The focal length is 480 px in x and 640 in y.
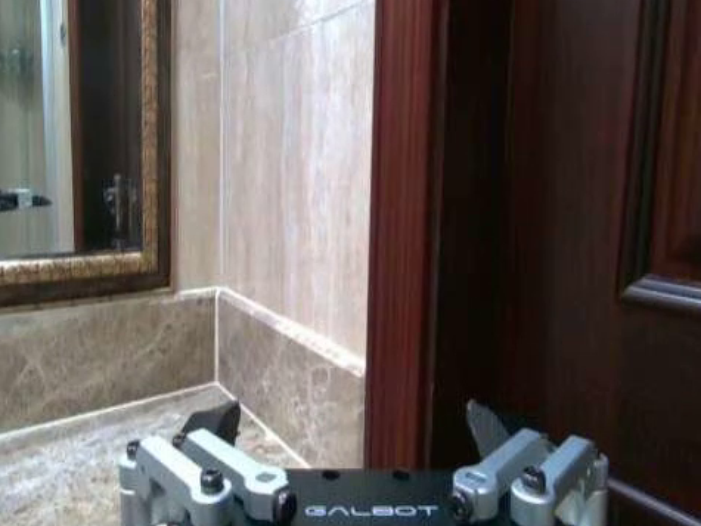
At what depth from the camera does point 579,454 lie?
0.16 meters

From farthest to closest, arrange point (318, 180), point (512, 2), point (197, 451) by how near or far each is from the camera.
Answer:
point (318, 180)
point (512, 2)
point (197, 451)

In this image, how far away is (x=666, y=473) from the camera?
0.40 metres

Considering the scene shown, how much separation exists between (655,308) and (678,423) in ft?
0.23

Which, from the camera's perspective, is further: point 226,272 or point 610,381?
point 226,272

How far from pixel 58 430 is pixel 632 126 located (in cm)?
70.1

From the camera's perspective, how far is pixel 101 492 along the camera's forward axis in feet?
1.70

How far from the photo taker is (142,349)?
0.70m

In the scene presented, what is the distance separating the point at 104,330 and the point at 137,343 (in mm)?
50

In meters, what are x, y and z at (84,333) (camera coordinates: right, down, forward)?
(-0.368, 0.072, 0.647)

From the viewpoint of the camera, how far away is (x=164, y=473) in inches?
5.57

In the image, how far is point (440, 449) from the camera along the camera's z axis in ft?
1.54

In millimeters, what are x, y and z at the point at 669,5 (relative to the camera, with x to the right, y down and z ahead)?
(251, -153, 387)

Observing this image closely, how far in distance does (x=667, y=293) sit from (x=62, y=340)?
68.8cm

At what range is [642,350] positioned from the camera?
409 millimetres

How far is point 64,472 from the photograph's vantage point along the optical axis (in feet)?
1.79

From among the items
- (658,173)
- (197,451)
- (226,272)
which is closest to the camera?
(197,451)

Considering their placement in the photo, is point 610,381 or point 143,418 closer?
point 610,381

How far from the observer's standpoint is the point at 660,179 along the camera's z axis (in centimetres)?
39.6

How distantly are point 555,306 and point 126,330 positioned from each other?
566 mm

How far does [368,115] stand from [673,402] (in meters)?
0.33

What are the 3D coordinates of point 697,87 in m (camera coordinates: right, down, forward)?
(0.265, -0.101, 0.376)
